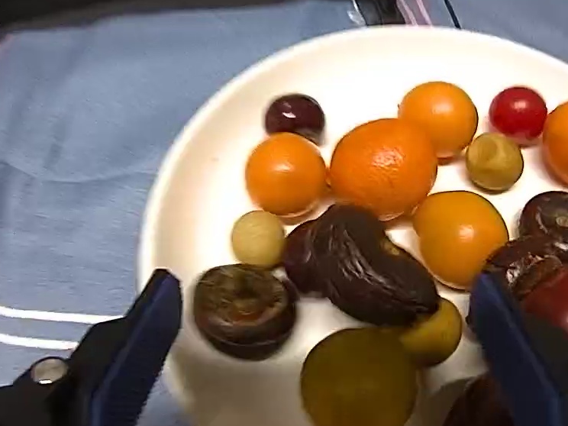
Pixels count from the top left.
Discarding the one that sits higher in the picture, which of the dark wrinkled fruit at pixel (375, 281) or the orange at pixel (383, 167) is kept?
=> the dark wrinkled fruit
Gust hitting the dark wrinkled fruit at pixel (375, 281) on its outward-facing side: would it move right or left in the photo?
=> left
